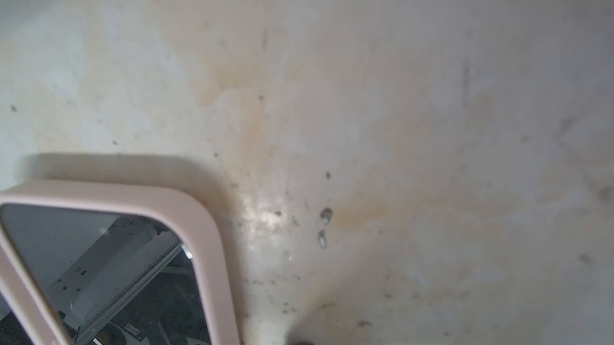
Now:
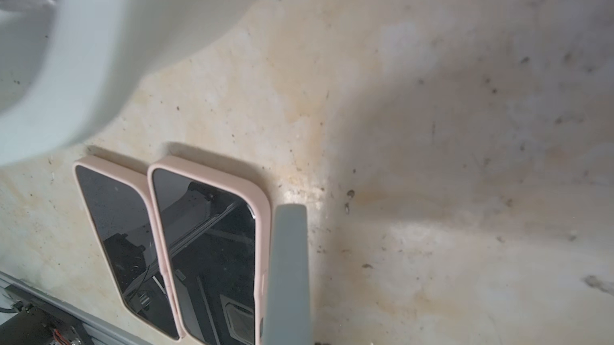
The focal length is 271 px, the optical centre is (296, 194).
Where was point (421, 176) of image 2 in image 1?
[446, 169]
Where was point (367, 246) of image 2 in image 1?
[361, 295]
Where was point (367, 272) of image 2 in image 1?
[364, 333]
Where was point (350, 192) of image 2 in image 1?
[325, 213]
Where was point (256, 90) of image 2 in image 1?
[137, 53]
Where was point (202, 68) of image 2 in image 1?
[32, 24]
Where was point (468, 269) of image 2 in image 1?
[528, 310]
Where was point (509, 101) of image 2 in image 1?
out of view
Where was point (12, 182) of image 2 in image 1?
out of view
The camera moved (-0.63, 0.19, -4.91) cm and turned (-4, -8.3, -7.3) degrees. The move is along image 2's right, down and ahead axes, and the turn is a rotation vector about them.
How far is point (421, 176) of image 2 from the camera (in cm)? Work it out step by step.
Same point in image 1: (446, 169)
Lens distortion: small
Without the rotation = (446, 169) rotated by (4, 8.3, 7.3) degrees = (507, 170)
Parallax in x = 507 - 421 = 86 px
Pixels from centre = 507 - 296 = 211 px
Depth = (focal length × move right - pixels from centre × move ahead) / parallax = (271 × (-0.63) - 211 × (-4.91)) / 86 = (-170.73 - (-1036.01)) / 86 = 865.28 / 86 = 10.1 cm
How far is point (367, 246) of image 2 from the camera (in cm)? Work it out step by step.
Same point in image 1: (361, 295)
Lens distortion: small, but non-square pixels can throw off triangulation
Depth by eye ≈ 12.5 cm
